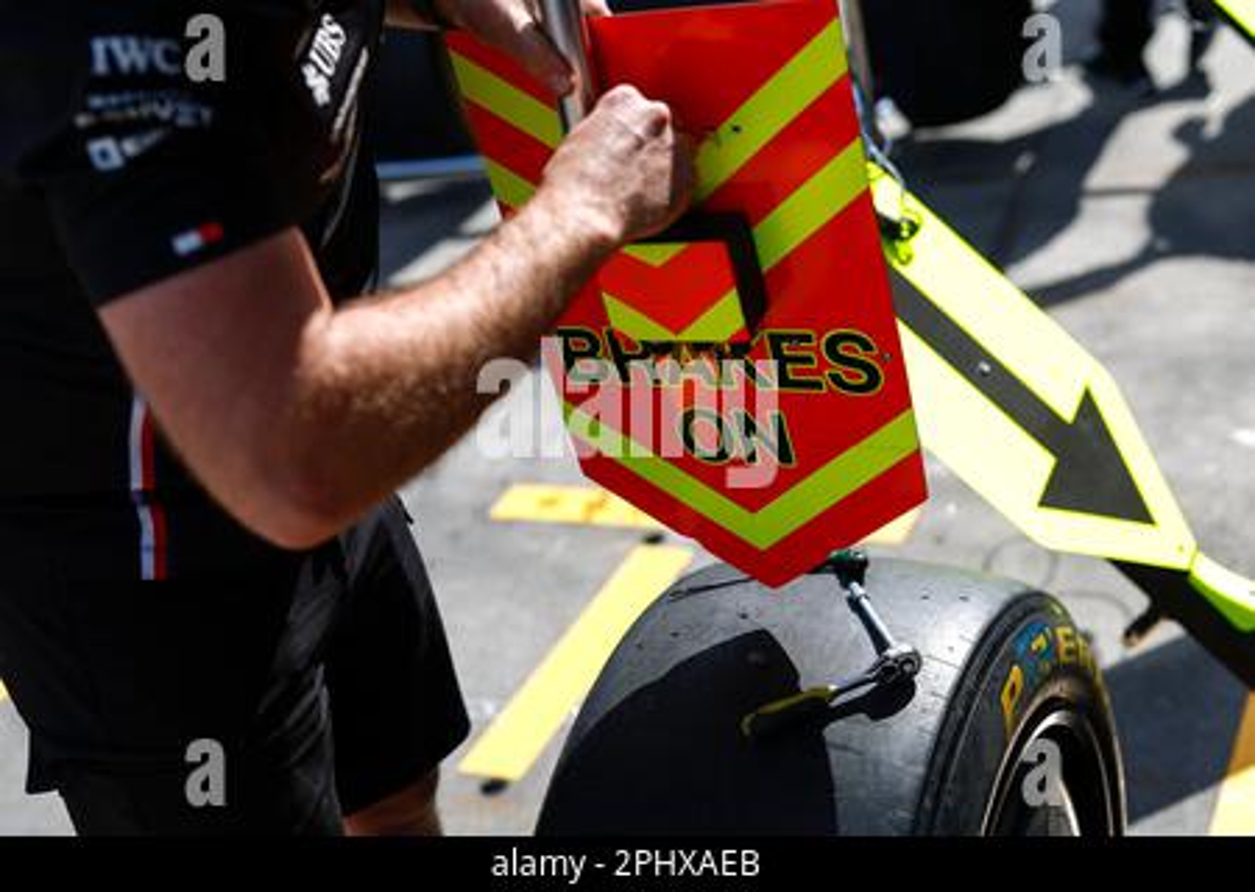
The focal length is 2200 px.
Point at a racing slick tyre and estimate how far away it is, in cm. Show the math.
Pixel: (863, 748)
Edge pixels: (573, 731), (1108, 709)
Span in the image = sqrt((1108 - 573)^2 + (731 - 709)^2) = 535 px
Physical span ≈ 43.0 cm
Distance = focal length * physical span / span in the image = 2200 * 43.0 / 535 = 176.8 cm
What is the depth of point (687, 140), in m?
1.61
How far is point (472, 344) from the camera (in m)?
1.46
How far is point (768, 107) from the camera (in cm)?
159.3
